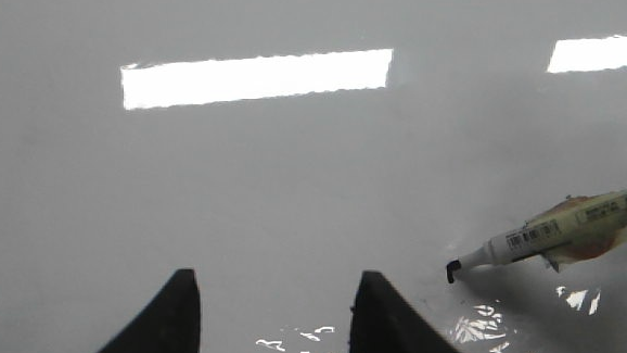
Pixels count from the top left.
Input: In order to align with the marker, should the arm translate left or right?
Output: right
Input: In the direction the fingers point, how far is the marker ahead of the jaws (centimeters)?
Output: 9.5
